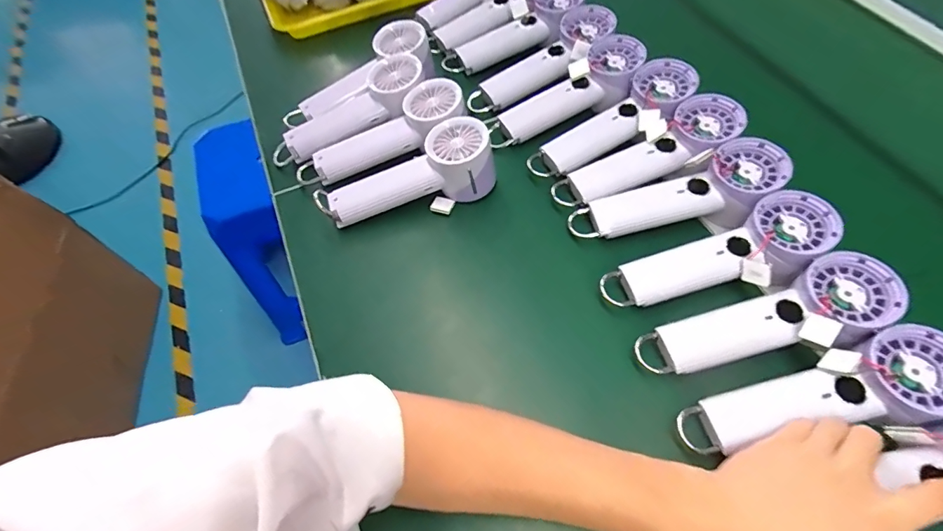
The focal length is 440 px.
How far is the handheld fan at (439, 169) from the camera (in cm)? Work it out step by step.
Opposite edges: (313, 193), (493, 156)
Actual size: about 18.6 cm
Size in pixels = sqrt((493 - 313)^2 + (193 - 156)^2) = 184 px
Distance from the camera = focal length * actual size / size in pixels = 440 * 18.6 / 184 = 44.5 cm
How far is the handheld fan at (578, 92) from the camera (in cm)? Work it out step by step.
Opposite edges: (494, 148), (637, 39)
Actual size: about 20.3 cm
Size in pixels = sqrt((637 - 494)^2 + (148 - 39)^2) = 180 px
Distance from the camera = focal length * actual size / size in pixels = 440 * 20.3 / 180 = 49.6 cm
